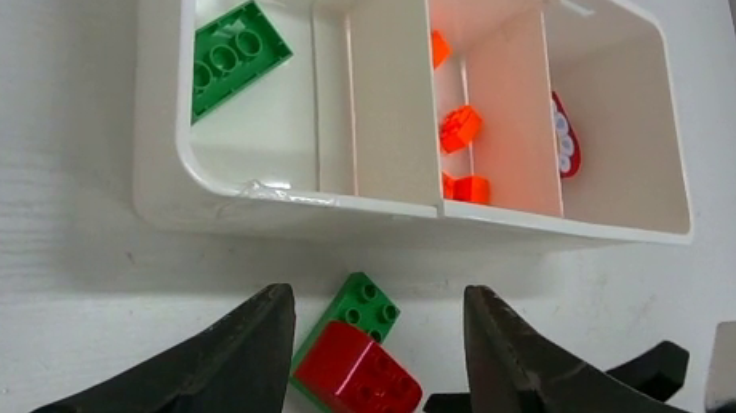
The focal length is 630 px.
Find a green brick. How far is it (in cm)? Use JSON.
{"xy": [239, 48], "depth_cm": 28.3}
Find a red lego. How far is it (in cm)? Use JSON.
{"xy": [349, 372], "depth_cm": 27.2}
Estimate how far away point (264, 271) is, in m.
0.286
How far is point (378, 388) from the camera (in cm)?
28.0
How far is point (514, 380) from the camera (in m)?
0.091
